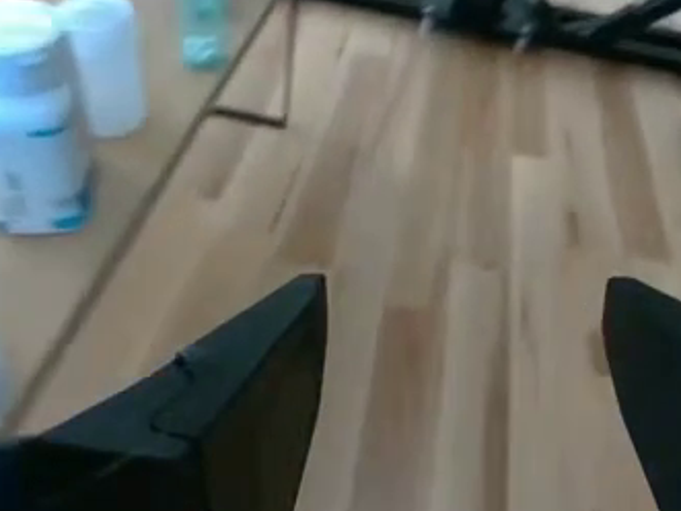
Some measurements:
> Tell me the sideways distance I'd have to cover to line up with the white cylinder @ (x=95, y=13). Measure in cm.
14.9 cm to the left, approximately.
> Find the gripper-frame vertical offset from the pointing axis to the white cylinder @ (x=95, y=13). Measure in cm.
Around 3.1 cm up, I think.
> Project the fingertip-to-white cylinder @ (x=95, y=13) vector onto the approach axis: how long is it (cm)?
I'd say 19.7 cm.
